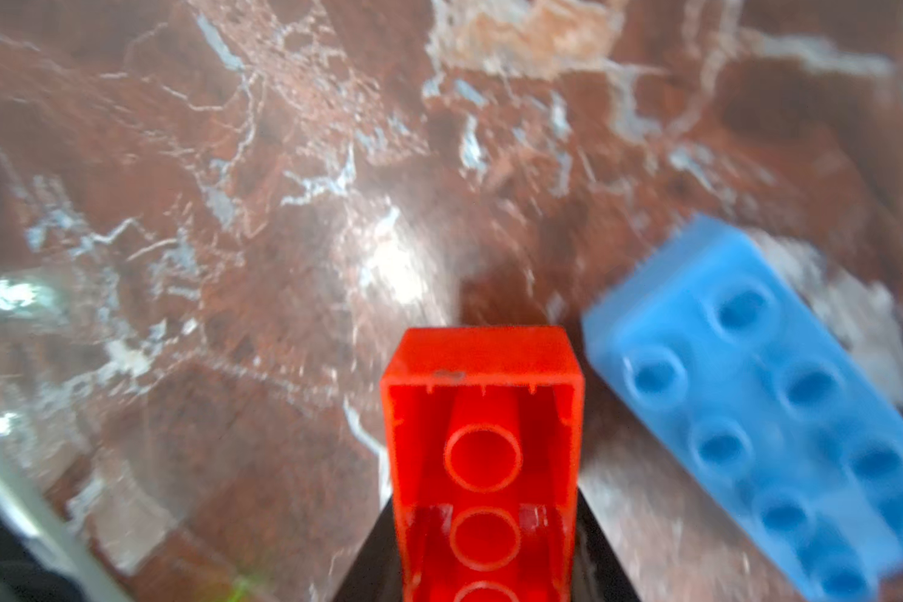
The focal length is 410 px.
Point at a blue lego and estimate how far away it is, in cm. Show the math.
Location: (709, 346)
Opposite edges: (710, 493), (856, 367)
Apparent size = √((856 - 710)² + (493 - 367)²) = 193 px
True size ≈ 3.1 cm
Distance = focal length × true size / apparent size = 410 × 3.1 / 193 = 6.6 cm
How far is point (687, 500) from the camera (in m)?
0.098
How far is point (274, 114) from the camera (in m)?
0.092
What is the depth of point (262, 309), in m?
0.106
